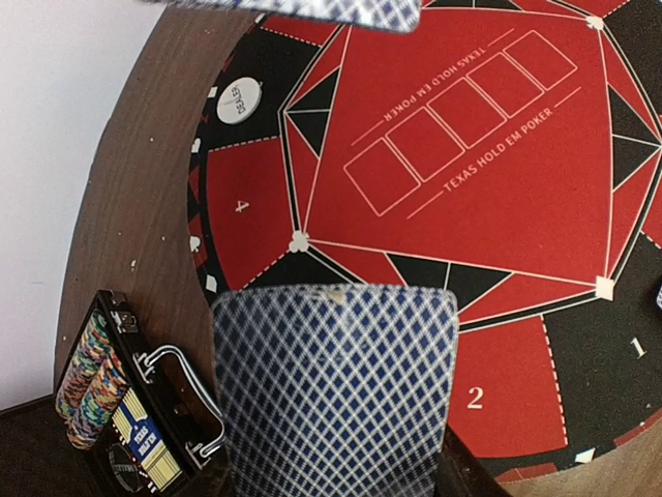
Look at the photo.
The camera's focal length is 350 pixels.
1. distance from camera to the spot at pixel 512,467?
17.6 centimetres
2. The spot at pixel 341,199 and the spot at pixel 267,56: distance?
16.7 centimetres
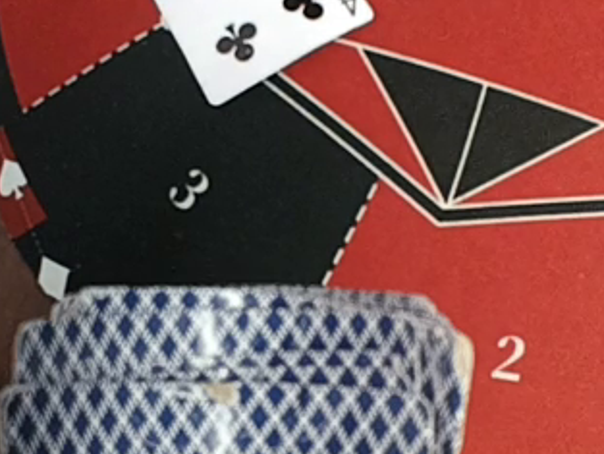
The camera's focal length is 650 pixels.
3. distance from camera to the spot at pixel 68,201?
21.9 centimetres
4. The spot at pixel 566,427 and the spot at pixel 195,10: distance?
18.4 centimetres
